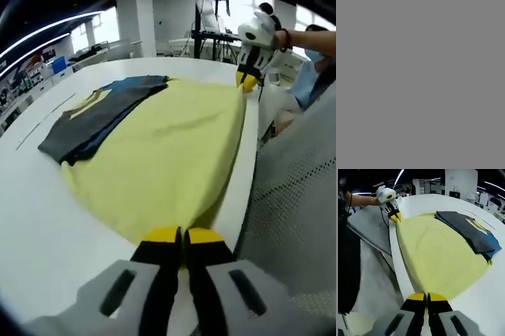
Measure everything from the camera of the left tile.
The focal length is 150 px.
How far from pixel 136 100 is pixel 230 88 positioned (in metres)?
0.215

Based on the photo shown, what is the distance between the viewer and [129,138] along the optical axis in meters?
0.202

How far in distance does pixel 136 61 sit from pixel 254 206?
0.766 metres

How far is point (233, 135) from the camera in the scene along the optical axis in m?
0.182

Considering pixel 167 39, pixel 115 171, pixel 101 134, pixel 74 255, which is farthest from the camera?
pixel 167 39

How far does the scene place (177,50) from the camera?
87.78 inches

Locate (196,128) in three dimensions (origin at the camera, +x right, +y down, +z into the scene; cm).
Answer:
(4.0, -5.7, 20.1)

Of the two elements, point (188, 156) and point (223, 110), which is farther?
point (223, 110)

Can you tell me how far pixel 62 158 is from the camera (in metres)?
0.187

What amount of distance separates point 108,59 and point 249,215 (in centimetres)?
308.3

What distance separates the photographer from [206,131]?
0.193 metres

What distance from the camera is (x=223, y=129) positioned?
18.8 cm

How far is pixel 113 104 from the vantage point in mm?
272

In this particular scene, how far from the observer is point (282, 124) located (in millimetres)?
625

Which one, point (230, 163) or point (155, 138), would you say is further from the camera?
point (155, 138)

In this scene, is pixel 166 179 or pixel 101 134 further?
pixel 101 134

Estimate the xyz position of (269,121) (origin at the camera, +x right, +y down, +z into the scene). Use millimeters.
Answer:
(579, -269, 676)

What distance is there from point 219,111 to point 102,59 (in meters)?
3.070

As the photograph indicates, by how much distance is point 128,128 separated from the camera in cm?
21.7

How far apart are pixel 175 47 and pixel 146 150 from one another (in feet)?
10.048

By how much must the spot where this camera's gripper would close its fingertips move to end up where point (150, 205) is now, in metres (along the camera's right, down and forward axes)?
(-0.025, -0.012, 0.011)

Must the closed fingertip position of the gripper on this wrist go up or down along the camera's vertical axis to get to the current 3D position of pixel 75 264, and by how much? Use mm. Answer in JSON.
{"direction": "down", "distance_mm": 53}

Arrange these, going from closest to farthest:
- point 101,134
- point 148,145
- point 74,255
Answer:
point 74,255, point 148,145, point 101,134

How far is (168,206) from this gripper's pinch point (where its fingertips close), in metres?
0.017

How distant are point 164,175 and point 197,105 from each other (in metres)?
0.153

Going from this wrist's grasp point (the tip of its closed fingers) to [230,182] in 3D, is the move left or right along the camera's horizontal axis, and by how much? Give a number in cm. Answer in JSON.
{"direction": "right", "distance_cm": 5.9}

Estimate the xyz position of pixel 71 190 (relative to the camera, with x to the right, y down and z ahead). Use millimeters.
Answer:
(-125, 30, 160)
